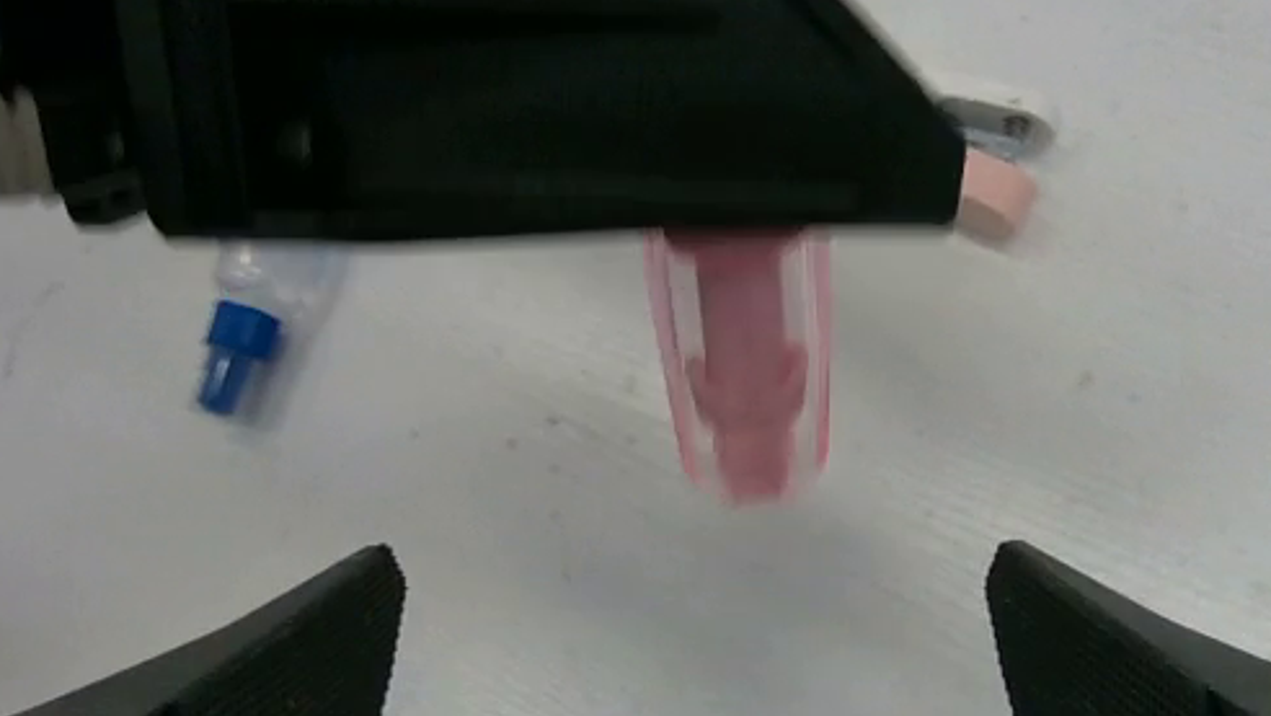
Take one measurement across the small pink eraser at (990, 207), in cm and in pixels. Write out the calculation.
Actual span: about 2.5 cm
Endpoints: (981, 236), (1006, 160)
Span in the image = sqrt((1006 - 981)^2 + (236 - 160)^2) = 80 px
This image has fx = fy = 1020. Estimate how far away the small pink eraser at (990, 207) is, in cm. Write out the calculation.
Depth = focal length * actual span / span in the image = 1020 * 2.5 / 80 = 31.9 cm
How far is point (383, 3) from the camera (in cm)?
10.2
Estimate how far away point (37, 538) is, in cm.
37.4
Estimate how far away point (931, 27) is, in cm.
35.5
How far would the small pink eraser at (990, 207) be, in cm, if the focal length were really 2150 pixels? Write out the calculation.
Depth = focal length * actual span / span in the image = 2150 * 2.5 / 80 = 67.2 cm
